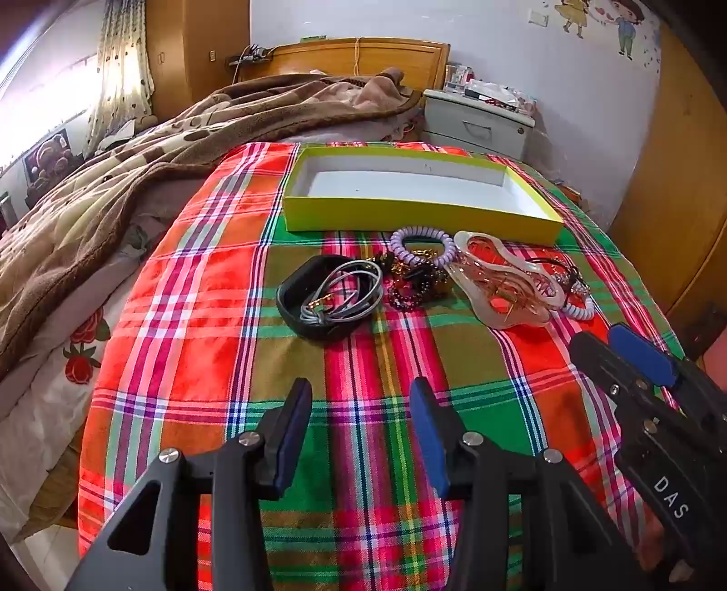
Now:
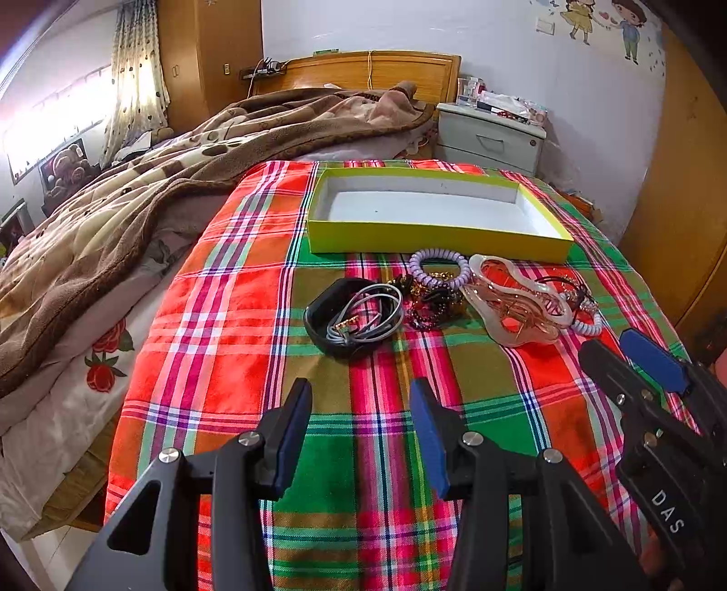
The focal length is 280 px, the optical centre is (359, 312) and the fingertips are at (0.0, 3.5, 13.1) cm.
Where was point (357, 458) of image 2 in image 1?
[333, 450]
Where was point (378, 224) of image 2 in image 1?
[358, 200]
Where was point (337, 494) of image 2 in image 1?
[312, 490]
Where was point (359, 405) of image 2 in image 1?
[335, 391]
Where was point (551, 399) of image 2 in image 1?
[544, 385]
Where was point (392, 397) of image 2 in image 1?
[371, 382]
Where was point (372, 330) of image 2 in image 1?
[349, 308]
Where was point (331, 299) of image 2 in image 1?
[305, 277]
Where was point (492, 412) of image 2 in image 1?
[481, 398]
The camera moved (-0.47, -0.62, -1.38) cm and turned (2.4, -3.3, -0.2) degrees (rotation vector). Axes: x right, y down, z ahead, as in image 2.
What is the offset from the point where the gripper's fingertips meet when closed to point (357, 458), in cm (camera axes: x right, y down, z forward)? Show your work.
In image 1: (333, 450)
Lens distortion: too large to triangulate
Depth ≈ 13.1 cm
Right of the camera ≈ -0.1 cm
Down from the camera ≈ 7.6 cm
From the fingertips = (right, down, depth) - fingertips = (-0.1, 7.6, 13.1) - (0.0, 3.5, 13.1) = (-0.1, 4.1, 0.0) cm
Would closing now pinch that exact spot? no
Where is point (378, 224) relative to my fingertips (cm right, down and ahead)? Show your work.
In image 1: (358, 200)
Lens distortion: too large to triangulate
Depth ≈ 22.5 cm
Right of the camera ≈ 1.6 cm
Down from the camera ≈ -7.3 cm
From the fingertips = (right, down, depth) - fingertips = (1.6, -7.3, 22.5) - (0.0, 3.5, 13.1) = (1.6, -10.8, 9.4) cm
Would closing now pinch that exact spot? no
